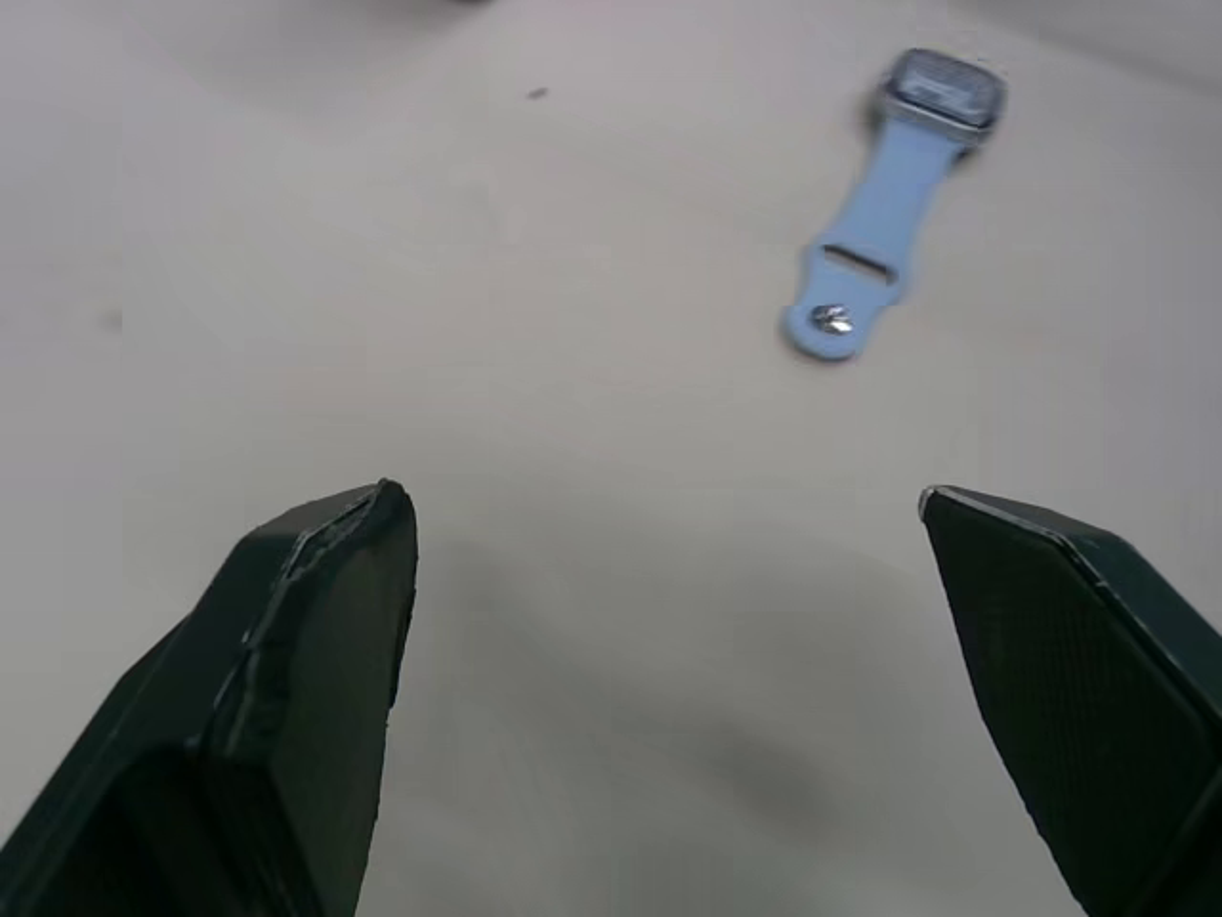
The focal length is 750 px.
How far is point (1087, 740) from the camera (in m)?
0.067
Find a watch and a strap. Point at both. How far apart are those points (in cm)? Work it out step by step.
Watch: pixel (940, 104), depth ≈ 20.3 cm
Strap: pixel (860, 258), depth ≈ 18.5 cm
Offset in the image plane ≈ 5.6 cm
Depth offset = 20.3 - 18.5 = 1.8 cm
Straight-line distance = sqrt(offset in the image plane^2 + depth offset^2) = sqrt(5.6^2 + 1.8^2) = 5.9 cm
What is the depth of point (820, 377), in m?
0.166
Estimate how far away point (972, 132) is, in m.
0.200
